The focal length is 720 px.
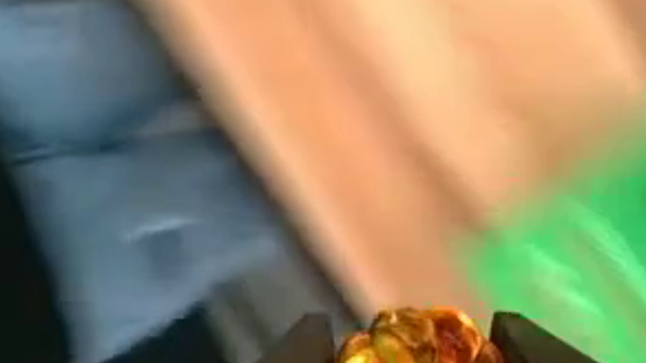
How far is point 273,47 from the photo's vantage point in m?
0.30

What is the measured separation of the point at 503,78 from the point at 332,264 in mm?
125

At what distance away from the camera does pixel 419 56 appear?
267 mm

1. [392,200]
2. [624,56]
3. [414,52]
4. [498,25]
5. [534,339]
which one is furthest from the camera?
[392,200]

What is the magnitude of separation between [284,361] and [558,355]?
3.4 centimetres

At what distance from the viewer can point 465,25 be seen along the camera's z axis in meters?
0.25

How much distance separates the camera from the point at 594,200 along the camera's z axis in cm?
24.0

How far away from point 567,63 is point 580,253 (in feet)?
0.22

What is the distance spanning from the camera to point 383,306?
32.3 centimetres

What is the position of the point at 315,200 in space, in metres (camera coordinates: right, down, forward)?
(-0.003, 0.009, 0.319)

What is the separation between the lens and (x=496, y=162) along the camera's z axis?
263mm

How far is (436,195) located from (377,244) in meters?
0.04

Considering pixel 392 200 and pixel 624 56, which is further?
pixel 392 200

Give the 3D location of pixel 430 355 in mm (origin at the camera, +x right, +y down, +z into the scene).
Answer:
(14, 22, 91)

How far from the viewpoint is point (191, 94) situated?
34.3 cm

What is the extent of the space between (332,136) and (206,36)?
0.07 meters

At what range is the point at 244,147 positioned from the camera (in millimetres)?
335

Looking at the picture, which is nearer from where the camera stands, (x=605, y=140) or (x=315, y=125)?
(x=605, y=140)

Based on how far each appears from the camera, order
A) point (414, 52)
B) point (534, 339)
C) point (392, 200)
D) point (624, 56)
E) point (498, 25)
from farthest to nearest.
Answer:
point (392, 200) > point (414, 52) > point (498, 25) > point (624, 56) > point (534, 339)

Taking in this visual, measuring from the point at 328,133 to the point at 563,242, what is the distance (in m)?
0.11

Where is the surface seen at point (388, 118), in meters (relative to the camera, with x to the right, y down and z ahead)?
(0.026, -0.025, 0.287)

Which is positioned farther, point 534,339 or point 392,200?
point 392,200

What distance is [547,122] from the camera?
24.3 centimetres
